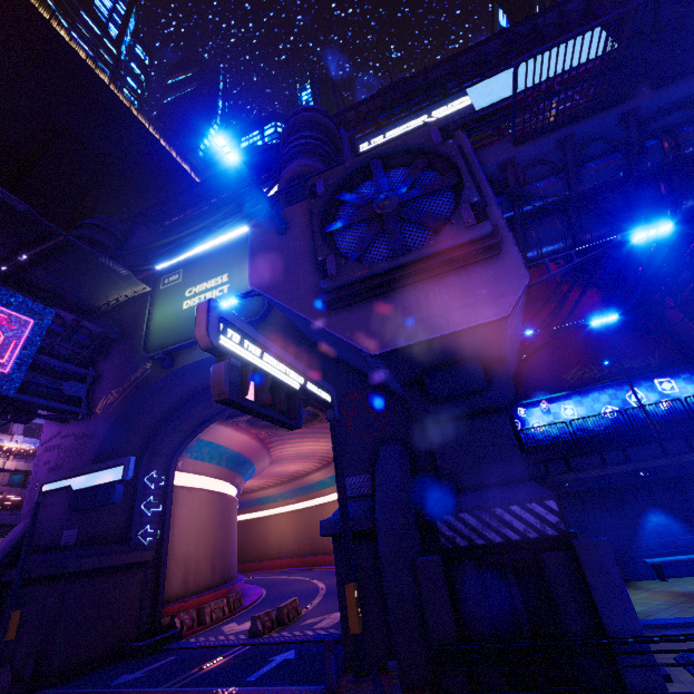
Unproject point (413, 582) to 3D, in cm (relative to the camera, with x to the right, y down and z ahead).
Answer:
(174, 611, 930)

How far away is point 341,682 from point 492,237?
467 inches

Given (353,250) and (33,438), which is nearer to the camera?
(353,250)

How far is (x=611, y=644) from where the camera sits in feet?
20.4

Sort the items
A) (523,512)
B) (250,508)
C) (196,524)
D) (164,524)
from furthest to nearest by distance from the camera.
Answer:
(250,508) > (196,524) > (164,524) > (523,512)

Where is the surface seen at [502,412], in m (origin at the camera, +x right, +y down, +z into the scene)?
(4.26, 1.79, 9.77)

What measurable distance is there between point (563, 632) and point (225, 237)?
19.7m

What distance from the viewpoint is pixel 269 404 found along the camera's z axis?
685cm

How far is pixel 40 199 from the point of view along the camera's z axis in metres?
61.5

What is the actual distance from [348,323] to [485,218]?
415cm

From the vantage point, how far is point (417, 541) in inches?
387

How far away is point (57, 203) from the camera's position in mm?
63542

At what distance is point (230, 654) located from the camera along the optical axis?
557 inches

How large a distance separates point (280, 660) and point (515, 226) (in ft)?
54.6

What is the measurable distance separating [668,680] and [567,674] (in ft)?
9.68

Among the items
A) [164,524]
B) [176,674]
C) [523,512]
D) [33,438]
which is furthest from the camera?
[33,438]

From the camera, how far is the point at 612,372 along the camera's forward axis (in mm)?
24742

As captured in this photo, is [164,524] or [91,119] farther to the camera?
[91,119]

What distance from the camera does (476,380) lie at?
991cm

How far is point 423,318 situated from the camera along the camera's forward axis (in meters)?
8.46

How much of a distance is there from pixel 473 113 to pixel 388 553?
43.2m

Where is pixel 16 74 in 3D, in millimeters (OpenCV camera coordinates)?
(-50438, -41630, 53866)
